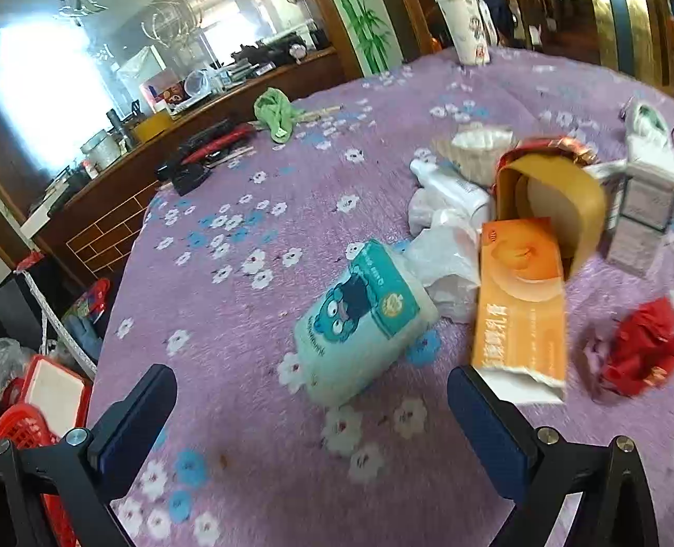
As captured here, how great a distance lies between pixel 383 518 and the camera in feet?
0.362

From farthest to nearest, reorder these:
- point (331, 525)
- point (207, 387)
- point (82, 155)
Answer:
1. point (82, 155)
2. point (207, 387)
3. point (331, 525)

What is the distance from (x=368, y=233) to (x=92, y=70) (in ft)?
3.555

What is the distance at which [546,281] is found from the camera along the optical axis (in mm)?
139

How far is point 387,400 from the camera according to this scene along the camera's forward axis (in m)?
0.153

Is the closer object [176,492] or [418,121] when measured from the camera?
[176,492]

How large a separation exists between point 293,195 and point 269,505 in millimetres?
290

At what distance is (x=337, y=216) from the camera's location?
0.279 m

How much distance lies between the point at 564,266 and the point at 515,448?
4.95 inches

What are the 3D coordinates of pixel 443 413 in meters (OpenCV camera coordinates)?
(0.052, 0.067, 0.138)

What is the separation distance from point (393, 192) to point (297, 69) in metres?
0.649

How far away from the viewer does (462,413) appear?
0.097m

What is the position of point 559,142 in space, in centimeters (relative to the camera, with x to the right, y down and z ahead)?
(12.7, -7.2, 13.7)

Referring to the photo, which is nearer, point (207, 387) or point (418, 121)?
point (207, 387)

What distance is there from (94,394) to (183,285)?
0.142 metres

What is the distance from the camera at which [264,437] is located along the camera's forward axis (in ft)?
0.513

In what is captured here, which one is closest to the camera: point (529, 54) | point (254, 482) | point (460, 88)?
point (254, 482)

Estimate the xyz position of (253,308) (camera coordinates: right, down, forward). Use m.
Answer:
(-0.062, 0.026, 0.231)

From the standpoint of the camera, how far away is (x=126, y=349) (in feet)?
0.796

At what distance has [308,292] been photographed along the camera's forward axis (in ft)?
0.737

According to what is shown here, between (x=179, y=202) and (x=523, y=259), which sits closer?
(x=523, y=259)

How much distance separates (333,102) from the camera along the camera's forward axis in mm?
562

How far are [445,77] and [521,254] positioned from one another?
20.05 inches
